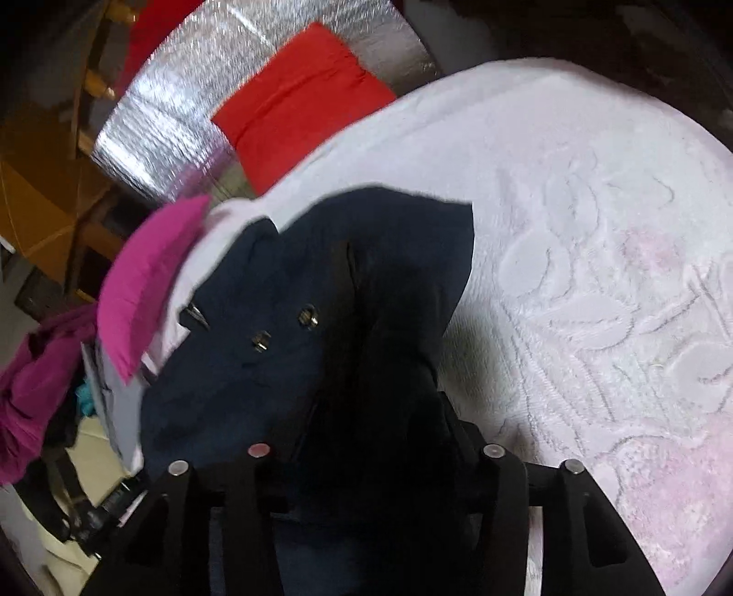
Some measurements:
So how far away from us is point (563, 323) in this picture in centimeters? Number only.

12

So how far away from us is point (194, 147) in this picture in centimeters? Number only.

61

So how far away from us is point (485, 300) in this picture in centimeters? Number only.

15

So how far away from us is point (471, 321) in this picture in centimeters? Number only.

15

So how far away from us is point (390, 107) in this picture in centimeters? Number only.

39

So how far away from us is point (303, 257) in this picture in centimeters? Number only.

21

